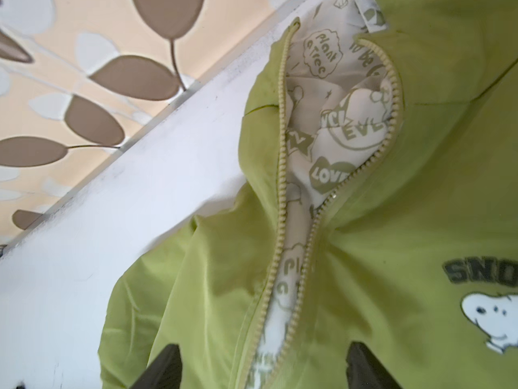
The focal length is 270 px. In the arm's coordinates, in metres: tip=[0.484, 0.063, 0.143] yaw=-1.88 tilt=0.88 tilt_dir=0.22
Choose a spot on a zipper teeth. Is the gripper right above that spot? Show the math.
Zipper teeth: pixel (392, 122)
Where the gripper would land: (336, 325)
Gap right in the picture ≈ 0.047 m
Gap up in the picture ≈ 0.098 m
Picture right, in the arm's axes = (cos(yaw), sin(yaw)) = (cos(-1.88), sin(-1.88)) = (-0.304, -0.953)
Picture up, in the arm's axes = (-sin(yaw), cos(yaw)) = (0.953, -0.304)
Move = gap right · picture right + gap up · picture up = 0.047 · (-0.304, -0.953) + 0.098 · (0.953, -0.304) = (0.079, -0.075) m
Goal = tip + move = (0.484, 0.063) + (0.079, -0.075) = (0.563, -0.012) m
Length of the move = √(0.079² + (-0.075)²) = 0.109 m
Lined up (within 0.02 m)? 0.109 ≥ 0.02, so no
